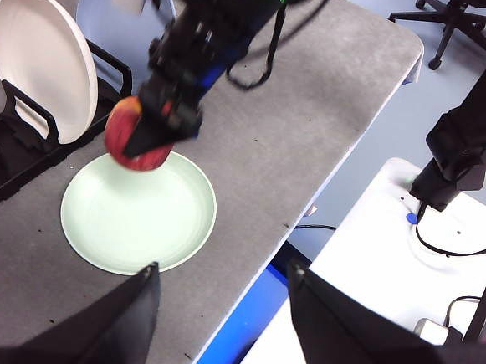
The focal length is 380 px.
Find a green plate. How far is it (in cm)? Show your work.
Pixel: (128, 219)
Edges: (61, 215), (215, 211)
Span in pixels = √((215 − 61)² + (215 − 211)²) = 154 px
Physical span ≈ 19.6 cm
Depth = focal length × physical span ÷ span in pixels = 380 × 19.6 ÷ 154 = 48.4 cm
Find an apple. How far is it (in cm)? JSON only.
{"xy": [126, 113], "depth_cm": 36.7}
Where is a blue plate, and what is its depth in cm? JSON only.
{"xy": [122, 33], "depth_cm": 59.8}
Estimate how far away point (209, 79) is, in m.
0.358
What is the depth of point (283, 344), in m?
0.465
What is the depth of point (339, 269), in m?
0.520
